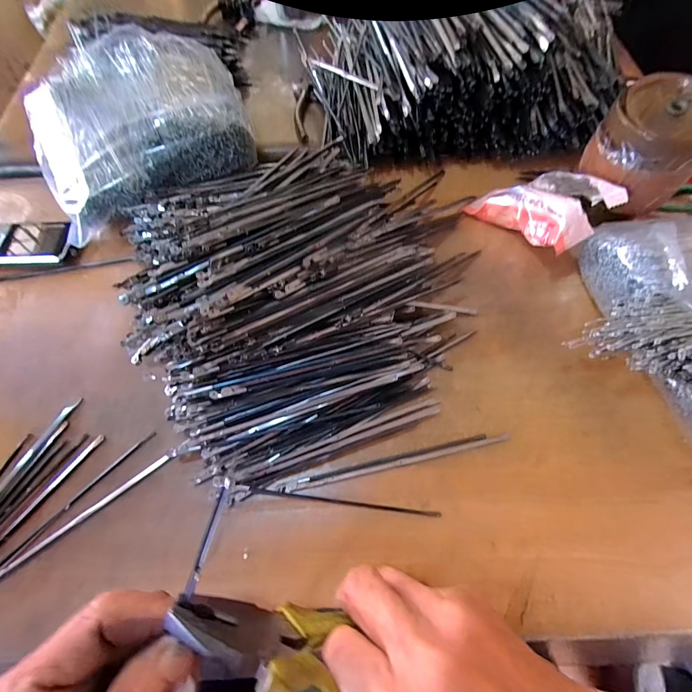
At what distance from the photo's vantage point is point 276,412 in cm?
28.0

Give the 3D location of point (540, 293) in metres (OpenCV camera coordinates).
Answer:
(0.189, -0.051, 0.331)

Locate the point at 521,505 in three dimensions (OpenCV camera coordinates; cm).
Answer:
(13.0, 11.8, 25.2)

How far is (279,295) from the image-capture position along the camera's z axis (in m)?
0.262

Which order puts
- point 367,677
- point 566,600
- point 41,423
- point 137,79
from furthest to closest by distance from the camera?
point 137,79, point 41,423, point 566,600, point 367,677

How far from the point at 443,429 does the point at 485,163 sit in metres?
0.325

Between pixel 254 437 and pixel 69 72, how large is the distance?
0.471 meters

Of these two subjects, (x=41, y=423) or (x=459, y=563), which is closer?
(x=459, y=563)

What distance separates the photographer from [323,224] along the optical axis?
29.4 centimetres

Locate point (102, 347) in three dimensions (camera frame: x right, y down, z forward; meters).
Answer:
(-0.230, 0.001, 0.322)

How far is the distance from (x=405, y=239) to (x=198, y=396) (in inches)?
9.06

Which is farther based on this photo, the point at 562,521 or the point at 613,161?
the point at 613,161

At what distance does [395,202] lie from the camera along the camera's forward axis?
34.4 cm

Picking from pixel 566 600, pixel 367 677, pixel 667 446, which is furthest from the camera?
pixel 667 446

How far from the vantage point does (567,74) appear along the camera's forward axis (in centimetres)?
34.1

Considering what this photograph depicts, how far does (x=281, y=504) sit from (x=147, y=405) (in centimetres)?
14.6

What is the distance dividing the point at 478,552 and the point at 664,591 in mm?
125

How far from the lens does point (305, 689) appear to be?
137 millimetres

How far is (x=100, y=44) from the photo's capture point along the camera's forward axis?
1.378ft

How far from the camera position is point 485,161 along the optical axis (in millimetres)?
408

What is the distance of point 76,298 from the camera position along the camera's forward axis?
357 millimetres

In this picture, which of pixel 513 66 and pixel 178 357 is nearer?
pixel 178 357

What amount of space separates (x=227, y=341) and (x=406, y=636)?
20.3 centimetres
